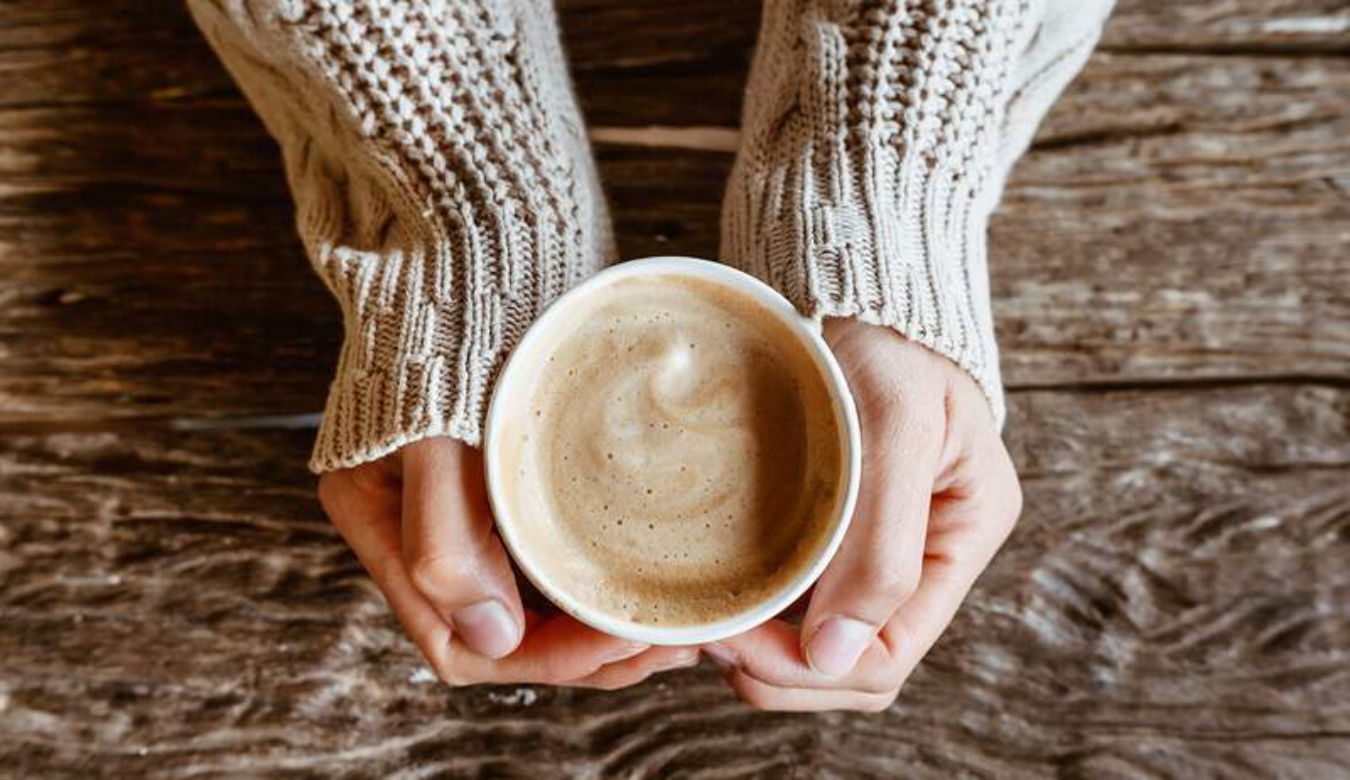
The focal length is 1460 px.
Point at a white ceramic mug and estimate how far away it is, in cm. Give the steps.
Position in the image: (520, 399)
Opposite edges: (598, 274), (743, 628)
Size in the image = √((743 − 598)² + (628 − 274)²) = 383 px
True size ≈ 8.9 cm
Depth = focal length × true size ÷ size in the image = 1460 × 8.9 ÷ 383 = 33.9 cm
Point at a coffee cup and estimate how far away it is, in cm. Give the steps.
Position in the image: (672, 453)
Opposite edges: (662, 257), (682, 642)
Size in the image = √((682 − 662)² + (642 − 257)²) = 386 px
True size ≈ 9.1 cm
Depth = focal length × true size ÷ size in the image = 1460 × 9.1 ÷ 386 = 34.4 cm
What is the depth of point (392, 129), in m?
0.37
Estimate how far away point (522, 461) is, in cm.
34.7
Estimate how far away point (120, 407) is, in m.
0.47
